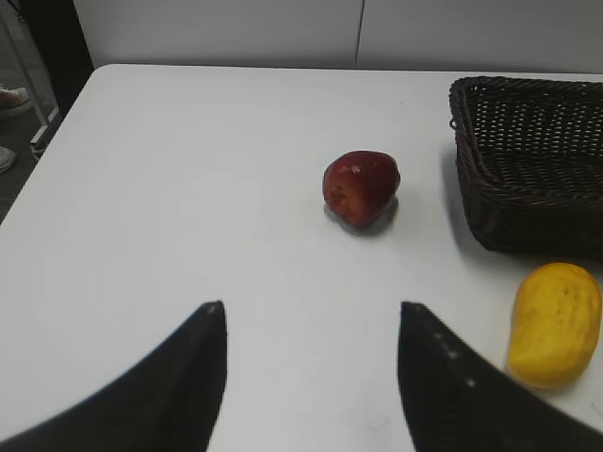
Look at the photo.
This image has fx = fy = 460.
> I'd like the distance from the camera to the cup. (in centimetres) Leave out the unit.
No cup in this image
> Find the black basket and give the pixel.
column 528, row 160
